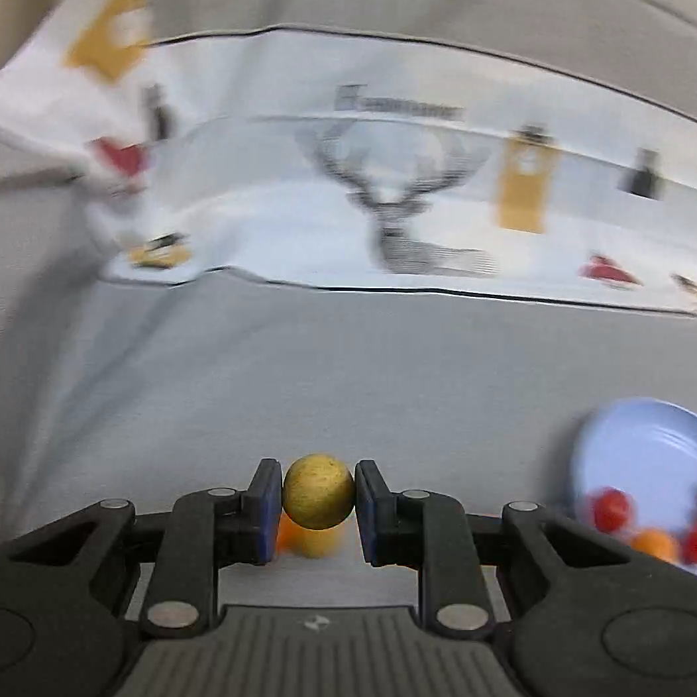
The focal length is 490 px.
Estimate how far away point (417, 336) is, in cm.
39.1
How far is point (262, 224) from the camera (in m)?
0.47
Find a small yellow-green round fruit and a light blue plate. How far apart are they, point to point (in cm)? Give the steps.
Small yellow-green round fruit: pixel (317, 487), depth ~ 13.5 cm
Light blue plate: pixel (648, 448), depth ~ 32.0 cm
Offset across the image ~ 26.0 cm
Depth offset = 32.0 - 13.5 = 18.5 cm
Straight-line distance = sqrt(offset across the image**2 + depth offset**2) = sqrt(26.0**2 + 18.5**2) = 31.9 cm
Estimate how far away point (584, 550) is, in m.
0.07
